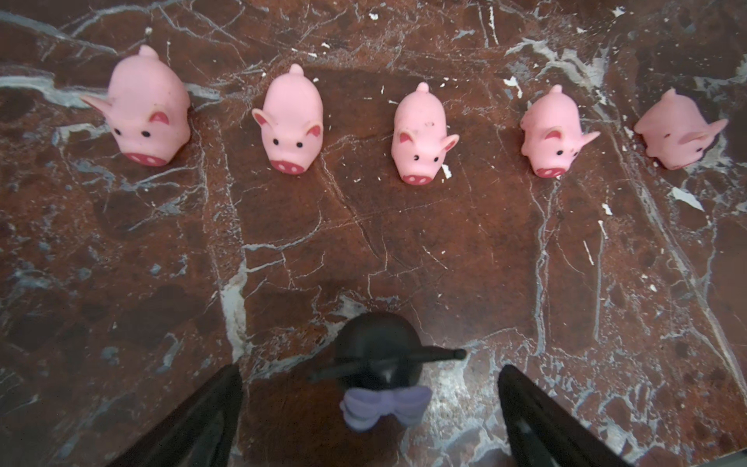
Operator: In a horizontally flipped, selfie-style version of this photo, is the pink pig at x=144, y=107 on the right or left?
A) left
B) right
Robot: B) right
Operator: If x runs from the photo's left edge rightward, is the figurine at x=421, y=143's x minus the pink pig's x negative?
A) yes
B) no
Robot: B) no
